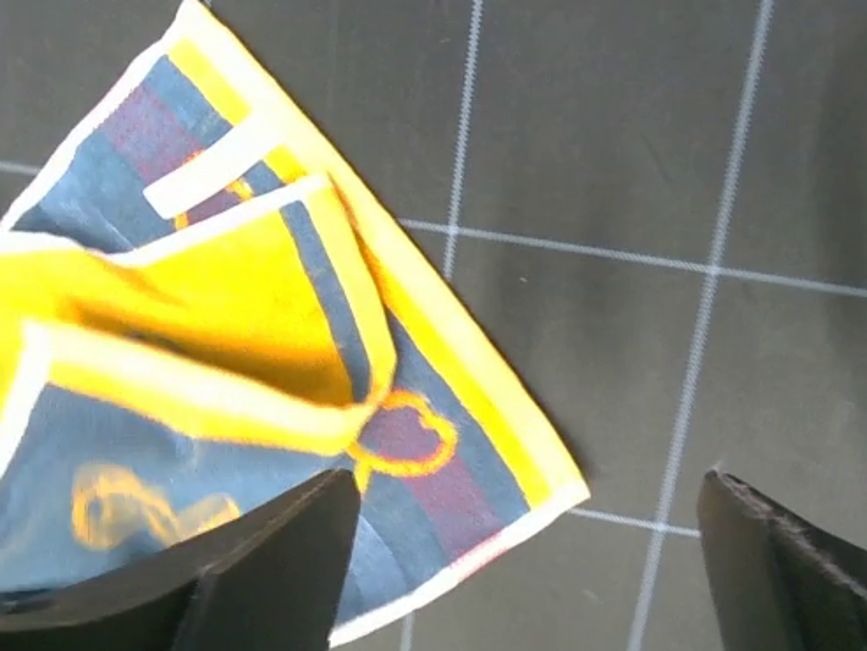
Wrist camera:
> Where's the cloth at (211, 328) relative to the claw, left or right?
left
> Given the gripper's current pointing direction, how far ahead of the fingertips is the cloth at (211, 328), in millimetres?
129 millimetres
